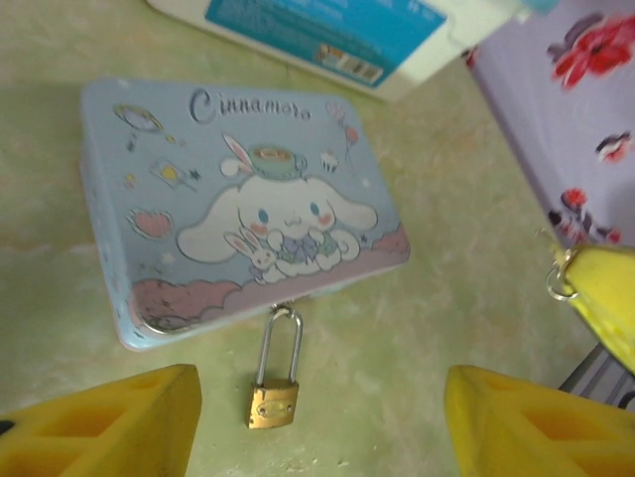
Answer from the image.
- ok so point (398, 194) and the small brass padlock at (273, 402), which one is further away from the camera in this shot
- The farther one is point (398, 194).
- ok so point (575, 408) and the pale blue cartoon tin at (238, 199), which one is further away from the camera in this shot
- The farther one is the pale blue cartoon tin at (238, 199).
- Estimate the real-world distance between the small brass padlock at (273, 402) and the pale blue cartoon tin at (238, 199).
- It's about 12.2 centimeters.
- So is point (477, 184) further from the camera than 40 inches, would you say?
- no
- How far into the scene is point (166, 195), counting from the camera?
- It's about 18.4 centimeters away.
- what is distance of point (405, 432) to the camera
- Close to 29.7 centimeters.
